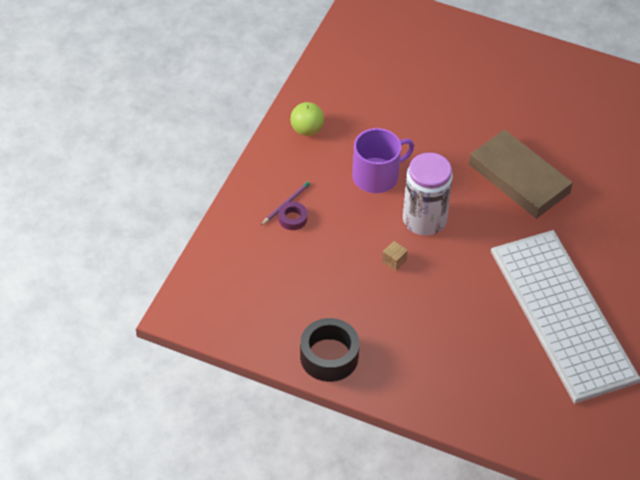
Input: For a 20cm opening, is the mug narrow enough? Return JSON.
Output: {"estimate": true}
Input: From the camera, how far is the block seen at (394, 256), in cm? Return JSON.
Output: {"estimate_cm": 300}
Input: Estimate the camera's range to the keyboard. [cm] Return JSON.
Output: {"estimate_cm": 294}
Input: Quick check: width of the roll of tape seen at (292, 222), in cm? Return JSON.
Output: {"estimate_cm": 6}
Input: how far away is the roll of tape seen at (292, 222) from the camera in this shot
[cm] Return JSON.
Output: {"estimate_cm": 306}
